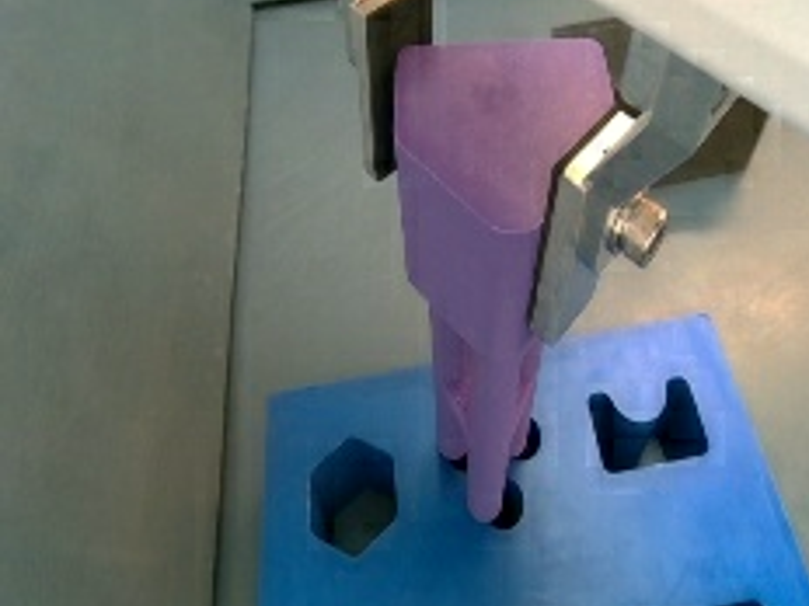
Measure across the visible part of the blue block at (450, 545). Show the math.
Real size ≈ 22.9 cm
Endpoints: (266, 545), (793, 545)
Size in the image = 793 − 266 = 527 px
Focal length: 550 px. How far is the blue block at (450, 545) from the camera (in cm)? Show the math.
Distance = focal length × real size ÷ size in the image = 550 × 22.9 ÷ 527 = 23.9 cm
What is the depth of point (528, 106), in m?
0.141
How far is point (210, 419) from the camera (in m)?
0.315
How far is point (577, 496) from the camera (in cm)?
24.6
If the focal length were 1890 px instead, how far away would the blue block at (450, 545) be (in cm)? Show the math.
Distance = focal length × real size ÷ size in the image = 1890 × 22.9 ÷ 527 = 82.1 cm
